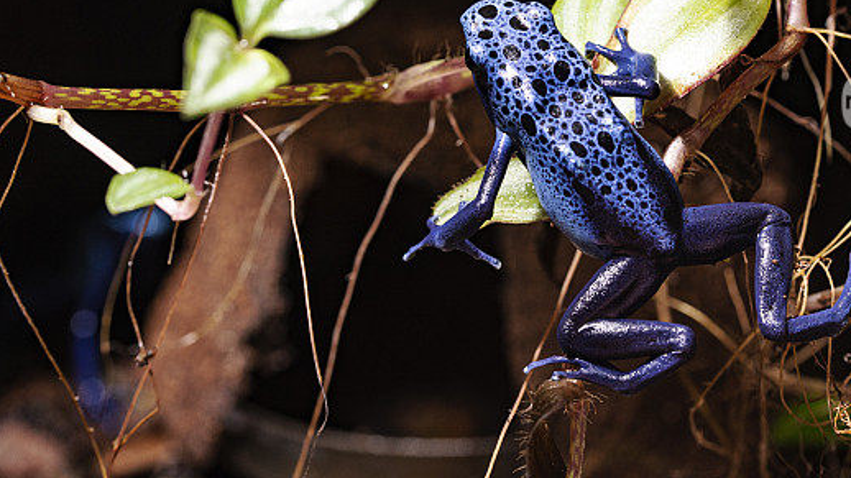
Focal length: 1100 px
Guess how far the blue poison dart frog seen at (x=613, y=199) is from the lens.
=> The blue poison dart frog seen at (x=613, y=199) is at a depth of 10.6 cm.
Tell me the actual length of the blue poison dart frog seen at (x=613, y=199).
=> The real-world length of the blue poison dart frog seen at (x=613, y=199) comes to approximately 4.6 cm.
